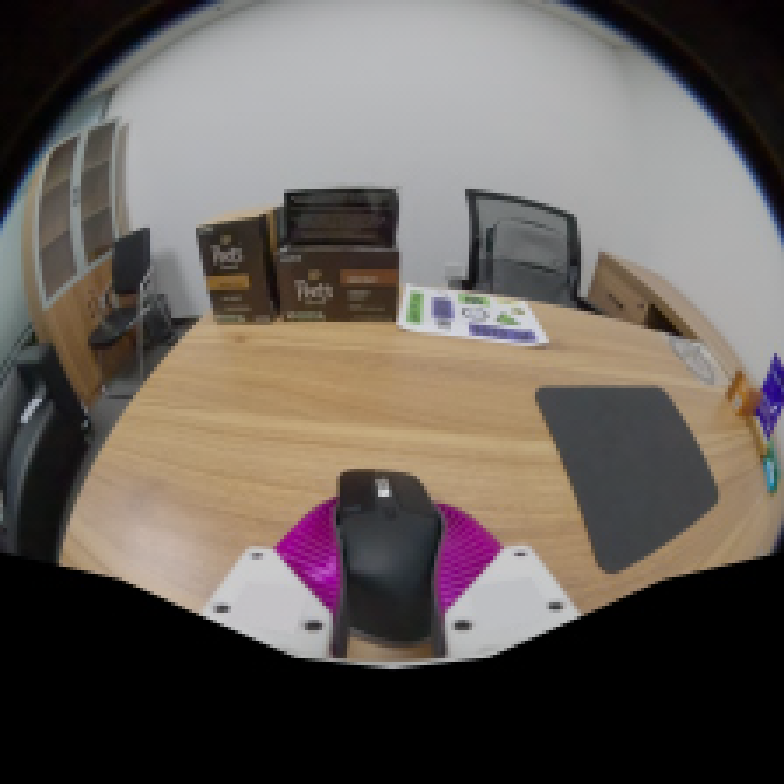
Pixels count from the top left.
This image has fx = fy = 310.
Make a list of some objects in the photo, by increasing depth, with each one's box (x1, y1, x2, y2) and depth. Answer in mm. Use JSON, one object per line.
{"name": "brown coffee box", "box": [196, 206, 284, 326], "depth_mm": 304}
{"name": "brown coffee box", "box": [276, 245, 399, 322], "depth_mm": 341}
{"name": "white printed paper sheet", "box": [396, 284, 550, 346], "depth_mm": 414}
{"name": "black chair", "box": [458, 189, 598, 312], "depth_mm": 747}

